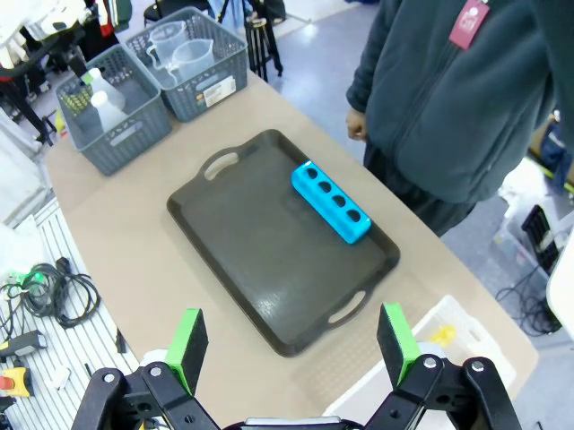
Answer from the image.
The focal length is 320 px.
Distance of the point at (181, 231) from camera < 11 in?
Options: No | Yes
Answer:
No
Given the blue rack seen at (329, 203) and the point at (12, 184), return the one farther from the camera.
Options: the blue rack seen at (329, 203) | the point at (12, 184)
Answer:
the point at (12, 184)
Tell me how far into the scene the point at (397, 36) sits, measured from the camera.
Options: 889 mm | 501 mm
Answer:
501 mm
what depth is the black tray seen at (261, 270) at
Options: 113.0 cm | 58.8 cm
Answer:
58.8 cm
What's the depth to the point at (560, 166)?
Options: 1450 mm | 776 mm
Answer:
1450 mm
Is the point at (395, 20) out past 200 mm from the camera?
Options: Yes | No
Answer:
Yes
